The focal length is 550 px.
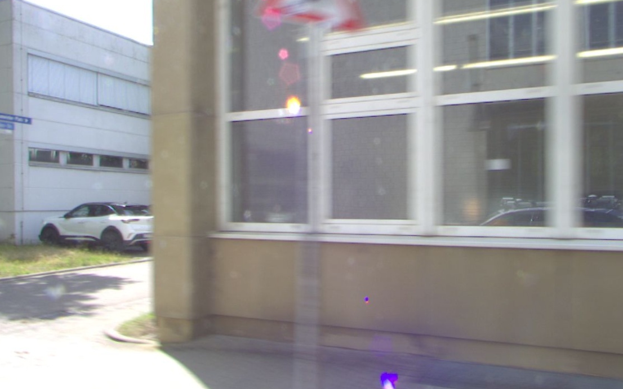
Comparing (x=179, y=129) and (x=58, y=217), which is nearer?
(x=179, y=129)

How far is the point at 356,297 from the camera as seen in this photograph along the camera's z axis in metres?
5.22

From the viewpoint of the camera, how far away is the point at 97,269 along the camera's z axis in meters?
13.0

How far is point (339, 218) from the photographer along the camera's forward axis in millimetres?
5505

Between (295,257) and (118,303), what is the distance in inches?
175

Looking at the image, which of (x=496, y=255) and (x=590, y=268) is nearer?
(x=590, y=268)

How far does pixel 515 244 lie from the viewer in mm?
4594

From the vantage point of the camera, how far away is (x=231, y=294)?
589cm

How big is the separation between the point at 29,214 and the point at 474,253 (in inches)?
701

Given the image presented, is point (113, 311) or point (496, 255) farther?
point (113, 311)

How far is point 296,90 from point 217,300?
3.40 m

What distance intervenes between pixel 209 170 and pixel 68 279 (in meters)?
6.96

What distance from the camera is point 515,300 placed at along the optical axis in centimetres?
457

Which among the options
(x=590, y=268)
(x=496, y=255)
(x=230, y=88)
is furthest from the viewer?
(x=230, y=88)

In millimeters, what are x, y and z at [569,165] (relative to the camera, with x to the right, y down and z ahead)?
(2160, -231, 4545)

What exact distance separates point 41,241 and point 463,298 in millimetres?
15667

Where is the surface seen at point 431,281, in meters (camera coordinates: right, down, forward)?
(1.08, 0.76, 4.92)

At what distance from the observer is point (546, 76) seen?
8.93 meters

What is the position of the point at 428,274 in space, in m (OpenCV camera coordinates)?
(1.06, 0.70, 4.95)

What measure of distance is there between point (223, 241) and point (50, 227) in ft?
45.8

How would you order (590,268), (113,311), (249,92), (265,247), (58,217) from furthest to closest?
(58,217), (113,311), (249,92), (265,247), (590,268)

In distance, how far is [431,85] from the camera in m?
5.04

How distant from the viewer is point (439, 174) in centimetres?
508
